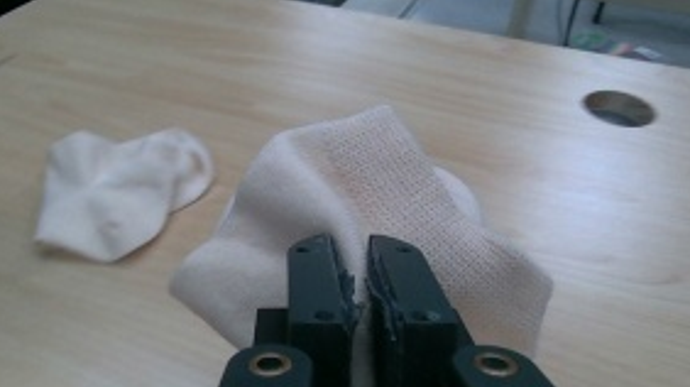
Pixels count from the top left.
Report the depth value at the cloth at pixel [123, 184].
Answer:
13in
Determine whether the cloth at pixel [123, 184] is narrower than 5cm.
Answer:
No
